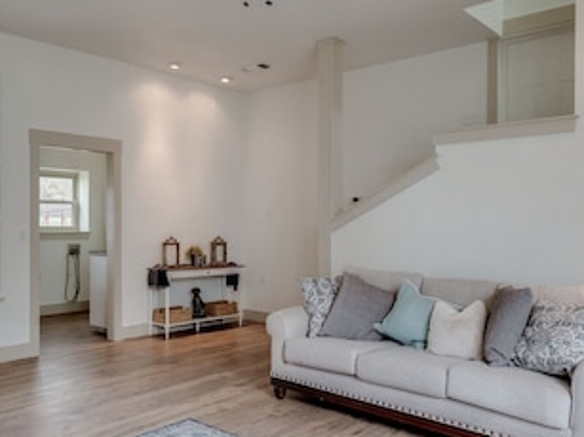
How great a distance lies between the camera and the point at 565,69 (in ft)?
15.9

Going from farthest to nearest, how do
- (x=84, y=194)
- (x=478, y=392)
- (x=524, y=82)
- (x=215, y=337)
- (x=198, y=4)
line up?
(x=84, y=194), (x=215, y=337), (x=524, y=82), (x=198, y=4), (x=478, y=392)

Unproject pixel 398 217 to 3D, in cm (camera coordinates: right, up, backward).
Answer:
(92, 1, -469)

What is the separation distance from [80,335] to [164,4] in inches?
155

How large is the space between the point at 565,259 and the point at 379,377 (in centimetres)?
163

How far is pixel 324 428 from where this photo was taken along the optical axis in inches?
140

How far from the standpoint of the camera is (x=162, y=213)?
250 inches

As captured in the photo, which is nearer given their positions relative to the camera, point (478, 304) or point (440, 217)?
point (478, 304)

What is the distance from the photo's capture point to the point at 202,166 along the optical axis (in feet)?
22.2

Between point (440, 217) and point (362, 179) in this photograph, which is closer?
point (440, 217)

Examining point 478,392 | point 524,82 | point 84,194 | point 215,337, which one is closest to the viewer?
point 478,392

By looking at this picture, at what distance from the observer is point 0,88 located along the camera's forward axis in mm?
4921

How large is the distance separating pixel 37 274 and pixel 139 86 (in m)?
2.38

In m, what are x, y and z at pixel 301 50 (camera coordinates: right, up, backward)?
(0.09, 1.76, -5.50)

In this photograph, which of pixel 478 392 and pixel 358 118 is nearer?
pixel 478 392

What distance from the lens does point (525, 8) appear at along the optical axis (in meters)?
4.96

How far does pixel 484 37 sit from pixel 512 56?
1.07ft

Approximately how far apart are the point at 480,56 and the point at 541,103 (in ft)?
2.50

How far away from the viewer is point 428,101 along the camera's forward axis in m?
5.70

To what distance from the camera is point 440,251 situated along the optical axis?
14.7ft

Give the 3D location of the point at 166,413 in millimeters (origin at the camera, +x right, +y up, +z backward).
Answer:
(-890, -1367, -3753)

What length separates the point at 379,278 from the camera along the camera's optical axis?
434cm

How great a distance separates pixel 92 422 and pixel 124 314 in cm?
249
